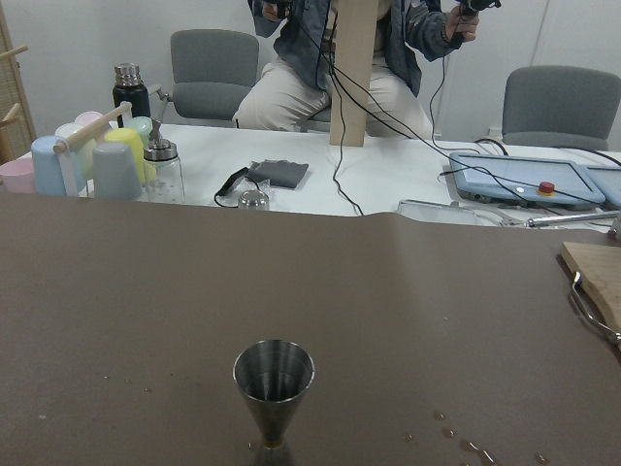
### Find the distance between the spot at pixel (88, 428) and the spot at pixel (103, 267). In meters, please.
0.226

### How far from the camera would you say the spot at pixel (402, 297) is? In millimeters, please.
505

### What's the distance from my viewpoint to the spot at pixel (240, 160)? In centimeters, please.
110.6

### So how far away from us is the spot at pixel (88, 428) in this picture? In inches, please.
13.8

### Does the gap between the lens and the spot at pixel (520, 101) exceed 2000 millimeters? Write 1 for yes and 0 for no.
0

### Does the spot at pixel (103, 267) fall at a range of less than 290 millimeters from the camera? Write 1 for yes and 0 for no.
0

